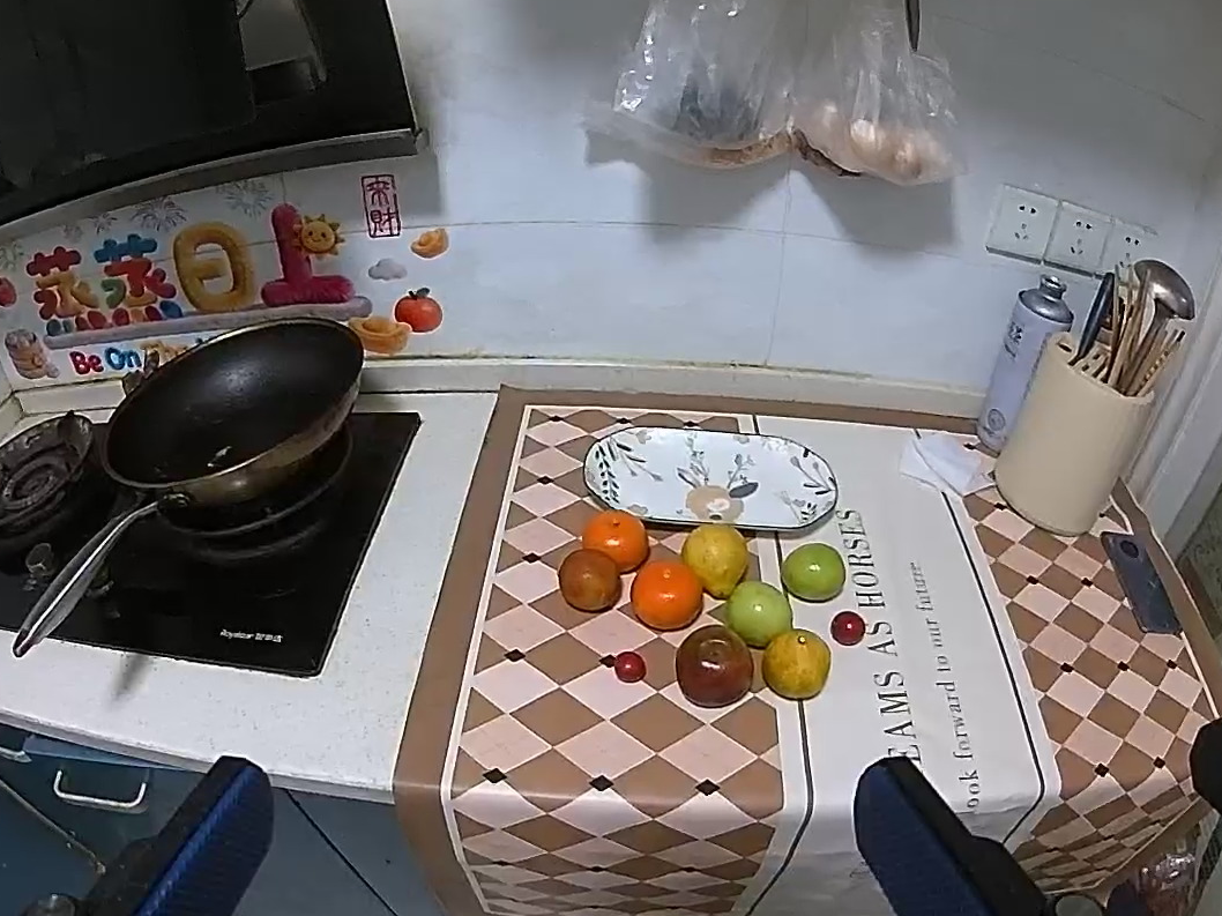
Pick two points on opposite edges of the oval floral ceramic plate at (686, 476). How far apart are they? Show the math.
Real size: about 28.1 cm
Opposite edges: (583, 469), (836, 488)
Size in the image = sqrt((836 - 583)^2 + (488 - 469)^2) = 254 px
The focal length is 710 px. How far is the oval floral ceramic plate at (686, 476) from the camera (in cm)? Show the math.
Distance from the camera = focal length * real size / size in the image = 710 * 28.1 / 254 = 78.5 cm
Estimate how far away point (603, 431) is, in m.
0.845
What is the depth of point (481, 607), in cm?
66.1
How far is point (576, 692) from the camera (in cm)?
59.1
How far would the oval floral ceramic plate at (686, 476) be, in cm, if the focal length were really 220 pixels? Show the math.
Distance from the camera = focal length * real size / size in the image = 220 * 28.1 / 254 = 24.3 cm
